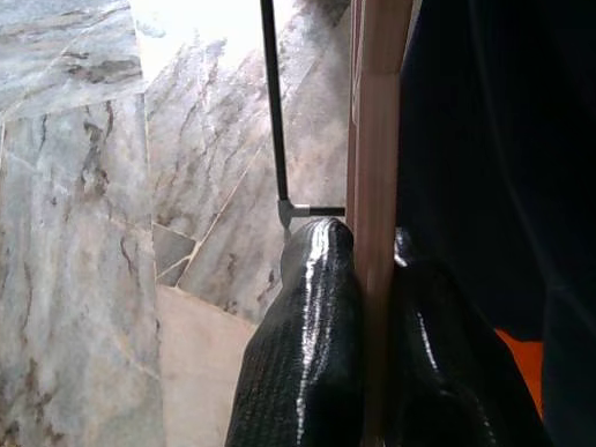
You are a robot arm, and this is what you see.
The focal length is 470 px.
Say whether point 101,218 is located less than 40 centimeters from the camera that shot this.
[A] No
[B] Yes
[A] No
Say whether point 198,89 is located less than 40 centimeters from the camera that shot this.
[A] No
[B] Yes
[A] No
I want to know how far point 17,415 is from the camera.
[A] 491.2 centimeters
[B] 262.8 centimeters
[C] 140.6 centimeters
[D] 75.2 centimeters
[D] 75.2 centimeters
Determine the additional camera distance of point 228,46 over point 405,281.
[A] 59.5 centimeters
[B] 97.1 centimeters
[B] 97.1 centimeters
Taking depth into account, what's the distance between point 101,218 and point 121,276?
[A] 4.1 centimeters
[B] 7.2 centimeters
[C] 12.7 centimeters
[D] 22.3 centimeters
[C] 12.7 centimeters
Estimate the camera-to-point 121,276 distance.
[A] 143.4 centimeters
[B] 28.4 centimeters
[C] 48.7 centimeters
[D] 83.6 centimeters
[D] 83.6 centimeters
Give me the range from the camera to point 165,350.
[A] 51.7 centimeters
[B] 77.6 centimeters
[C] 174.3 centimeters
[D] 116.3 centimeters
[B] 77.6 centimeters
